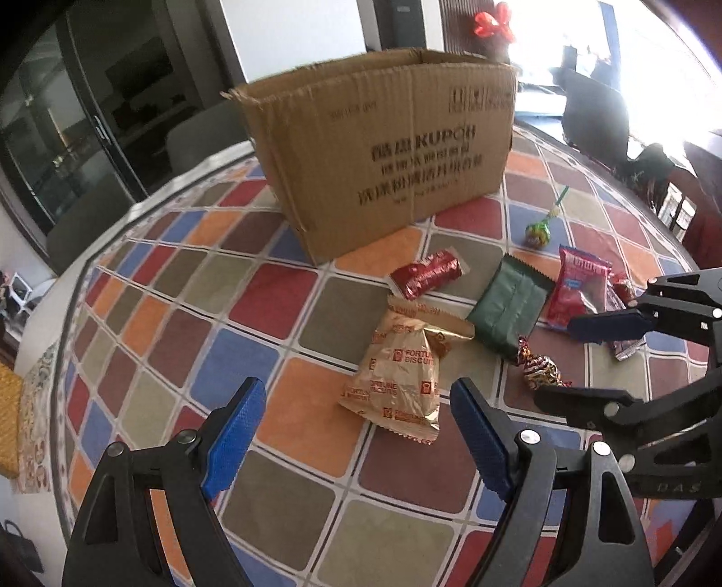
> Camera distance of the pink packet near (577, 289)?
169 mm.
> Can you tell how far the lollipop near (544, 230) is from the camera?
200 mm.
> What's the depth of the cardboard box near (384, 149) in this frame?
173 mm.
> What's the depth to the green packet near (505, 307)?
179 mm.
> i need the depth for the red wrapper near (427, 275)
197 mm.
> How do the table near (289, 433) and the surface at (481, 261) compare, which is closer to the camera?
The table near (289, 433).
